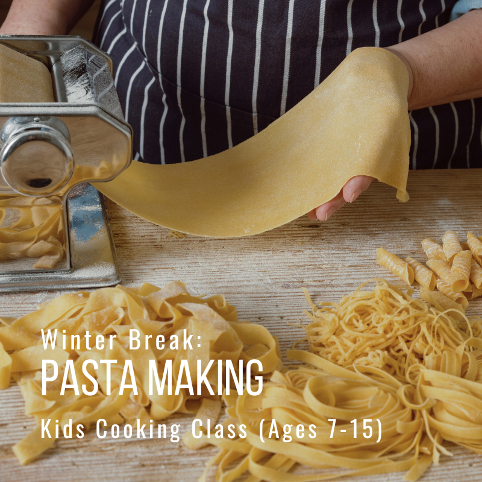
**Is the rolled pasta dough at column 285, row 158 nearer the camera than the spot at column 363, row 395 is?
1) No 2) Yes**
1

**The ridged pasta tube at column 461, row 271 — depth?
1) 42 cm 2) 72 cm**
2

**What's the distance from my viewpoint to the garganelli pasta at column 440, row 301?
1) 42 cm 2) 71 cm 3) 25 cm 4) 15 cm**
2

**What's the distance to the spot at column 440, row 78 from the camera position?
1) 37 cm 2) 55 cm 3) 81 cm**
3

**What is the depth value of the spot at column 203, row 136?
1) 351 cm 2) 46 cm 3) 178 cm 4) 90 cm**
4

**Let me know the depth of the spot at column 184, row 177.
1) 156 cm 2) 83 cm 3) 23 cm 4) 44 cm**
2

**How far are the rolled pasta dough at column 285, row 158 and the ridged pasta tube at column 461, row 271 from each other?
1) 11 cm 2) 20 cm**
2

